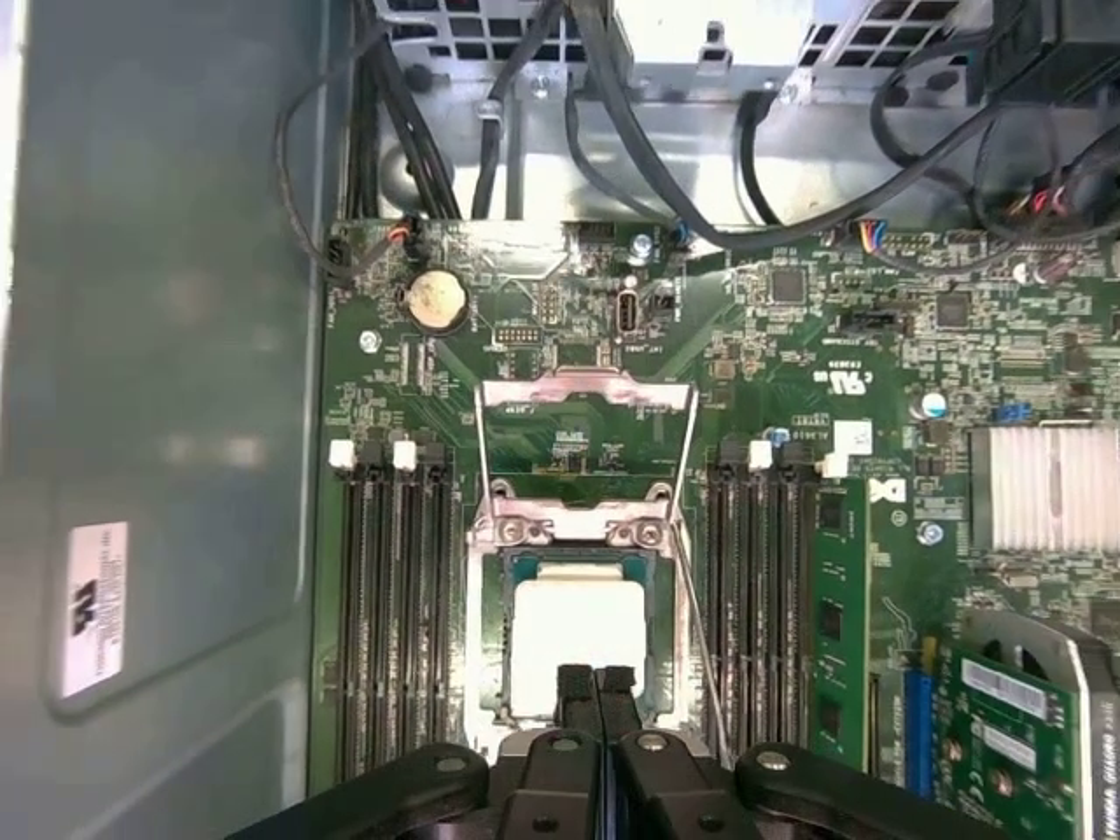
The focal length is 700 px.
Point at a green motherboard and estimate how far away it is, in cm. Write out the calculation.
Position in the image: (756, 424)
Edge pixels: (319, 507), (1000, 507)
Apparent size = 1000 - 319 = 681 px
Real size: about 22.8 cm
Depth = focal length * real size / apparent size = 700 * 22.8 / 681 = 23.4 cm
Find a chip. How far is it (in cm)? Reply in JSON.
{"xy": [788, 280], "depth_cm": 24.3}
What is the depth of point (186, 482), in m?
0.159
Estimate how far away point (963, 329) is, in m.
0.241
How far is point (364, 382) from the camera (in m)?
0.241
